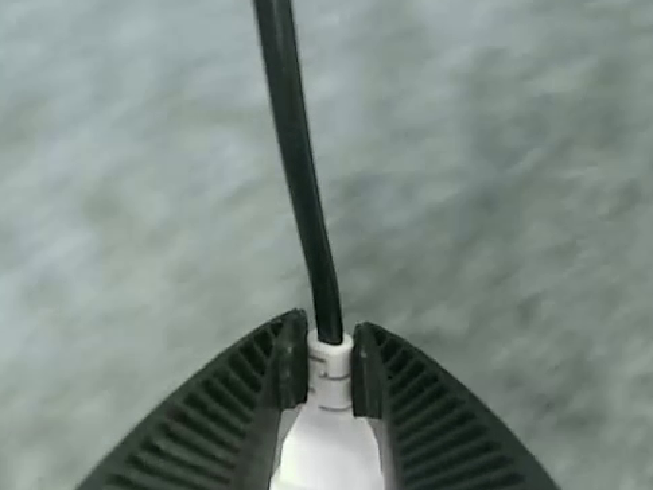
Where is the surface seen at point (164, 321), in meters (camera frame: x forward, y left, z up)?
(0.136, 0.035, -0.017)

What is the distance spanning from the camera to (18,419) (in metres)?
0.14

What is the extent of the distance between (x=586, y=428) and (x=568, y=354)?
20mm

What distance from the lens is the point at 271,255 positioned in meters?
0.13

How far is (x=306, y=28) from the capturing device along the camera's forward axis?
0.406ft

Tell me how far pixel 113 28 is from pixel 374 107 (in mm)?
54

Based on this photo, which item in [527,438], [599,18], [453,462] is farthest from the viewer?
[527,438]

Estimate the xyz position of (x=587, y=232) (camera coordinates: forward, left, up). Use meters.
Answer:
(0.134, -0.059, 0.003)

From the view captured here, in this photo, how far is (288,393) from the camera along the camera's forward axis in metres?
0.11

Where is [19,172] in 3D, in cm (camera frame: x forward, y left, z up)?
(12.9, 6.2, 1.5)

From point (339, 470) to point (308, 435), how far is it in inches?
0.41

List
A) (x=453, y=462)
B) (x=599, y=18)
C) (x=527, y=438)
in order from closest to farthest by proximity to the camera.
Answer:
(x=453, y=462), (x=599, y=18), (x=527, y=438)

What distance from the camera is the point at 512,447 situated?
90mm

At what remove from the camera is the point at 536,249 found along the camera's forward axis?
13.5 cm

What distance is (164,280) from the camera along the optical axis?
13.4cm

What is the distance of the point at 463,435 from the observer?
3.69 inches

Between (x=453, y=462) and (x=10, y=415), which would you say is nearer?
(x=453, y=462)

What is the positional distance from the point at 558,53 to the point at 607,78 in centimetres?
1.3

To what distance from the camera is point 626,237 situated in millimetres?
135

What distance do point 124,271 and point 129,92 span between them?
1.47 inches

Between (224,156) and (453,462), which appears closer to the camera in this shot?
(453,462)

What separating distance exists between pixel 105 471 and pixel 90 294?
0.184ft
